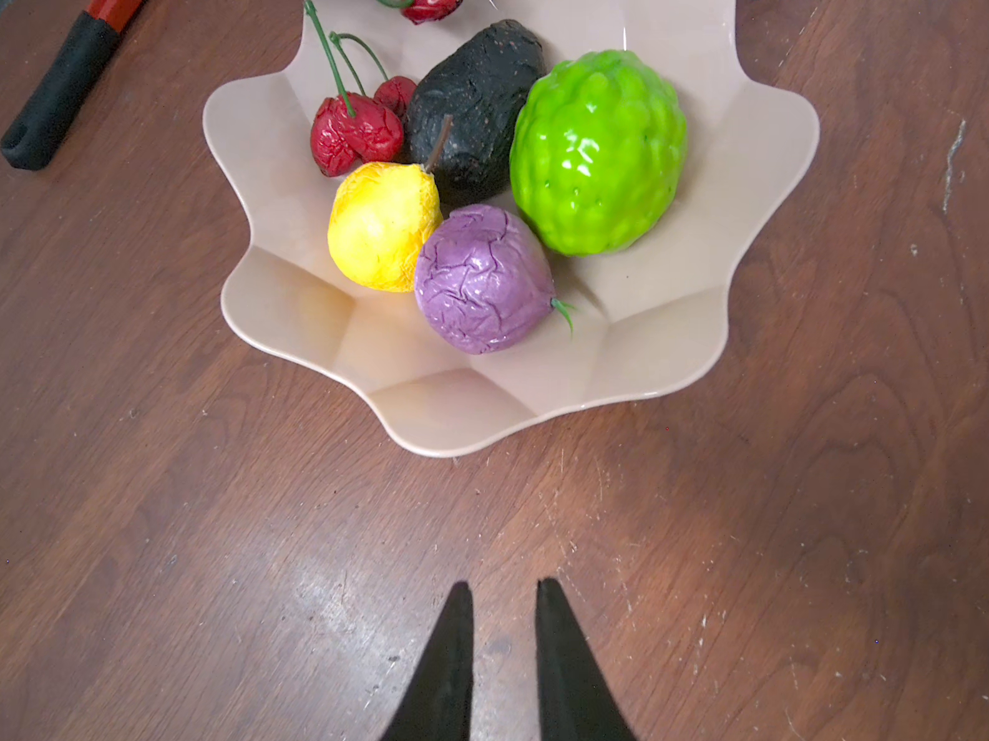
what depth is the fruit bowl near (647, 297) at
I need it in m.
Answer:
The depth is 0.186m.
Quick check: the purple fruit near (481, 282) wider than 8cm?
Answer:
No.
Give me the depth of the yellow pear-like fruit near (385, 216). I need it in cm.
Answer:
Depth: 17.7cm.
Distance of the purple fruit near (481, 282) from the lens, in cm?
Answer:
The camera is 16.2cm from the purple fruit near (481, 282).
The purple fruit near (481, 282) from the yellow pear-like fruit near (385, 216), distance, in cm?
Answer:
It comes to 5.2cm.
